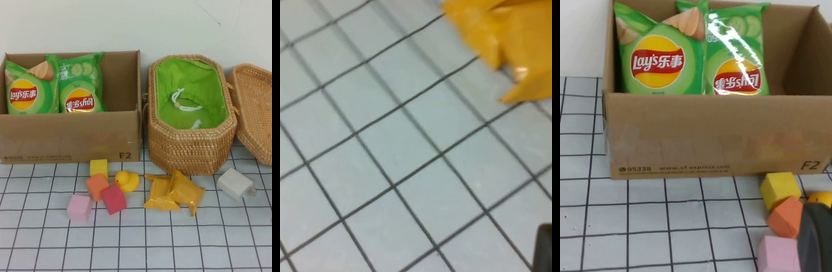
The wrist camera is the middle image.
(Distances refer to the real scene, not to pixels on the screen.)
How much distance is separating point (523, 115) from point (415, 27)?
11.2 cm

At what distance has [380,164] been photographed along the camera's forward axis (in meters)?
0.29

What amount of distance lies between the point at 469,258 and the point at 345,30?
7.90 inches

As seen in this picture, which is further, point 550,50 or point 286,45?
point 286,45

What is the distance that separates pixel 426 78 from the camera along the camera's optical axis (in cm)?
32.1

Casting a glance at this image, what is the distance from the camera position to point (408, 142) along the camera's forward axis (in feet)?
0.97

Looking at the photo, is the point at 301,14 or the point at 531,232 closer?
the point at 531,232

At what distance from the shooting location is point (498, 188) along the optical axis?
0.28 m

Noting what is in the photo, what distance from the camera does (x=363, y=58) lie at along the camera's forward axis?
330mm

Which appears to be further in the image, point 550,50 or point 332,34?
point 332,34

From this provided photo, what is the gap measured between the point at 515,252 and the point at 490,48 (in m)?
0.14

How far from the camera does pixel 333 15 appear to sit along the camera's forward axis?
35.0 centimetres

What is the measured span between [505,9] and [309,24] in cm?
15.6

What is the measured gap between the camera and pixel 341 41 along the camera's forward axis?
33.7 centimetres

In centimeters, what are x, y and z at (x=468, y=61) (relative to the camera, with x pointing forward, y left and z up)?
(32.8, -4.0, 5.7)

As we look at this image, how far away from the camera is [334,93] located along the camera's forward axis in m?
0.32

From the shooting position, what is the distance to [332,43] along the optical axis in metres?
0.34

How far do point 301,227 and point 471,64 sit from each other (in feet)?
0.56

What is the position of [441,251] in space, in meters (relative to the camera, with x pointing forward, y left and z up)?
(0.263, -0.016, -0.072)

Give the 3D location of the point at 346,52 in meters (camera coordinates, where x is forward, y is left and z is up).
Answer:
(0.332, 0.055, 0.066)

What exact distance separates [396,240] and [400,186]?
36 millimetres
